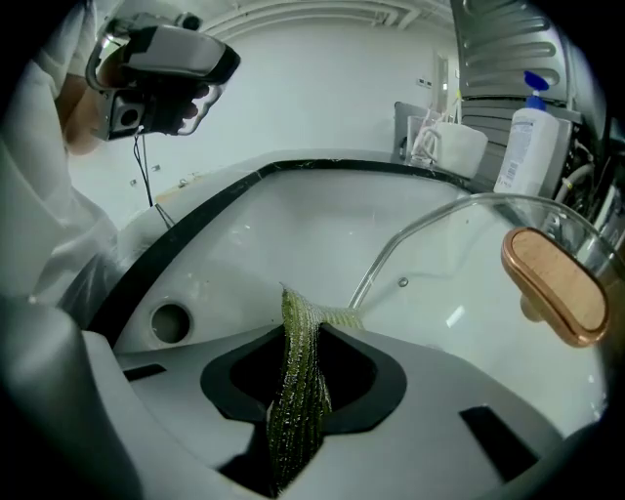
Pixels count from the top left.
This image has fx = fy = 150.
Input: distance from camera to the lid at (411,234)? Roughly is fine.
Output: Approximately 0.18 m.
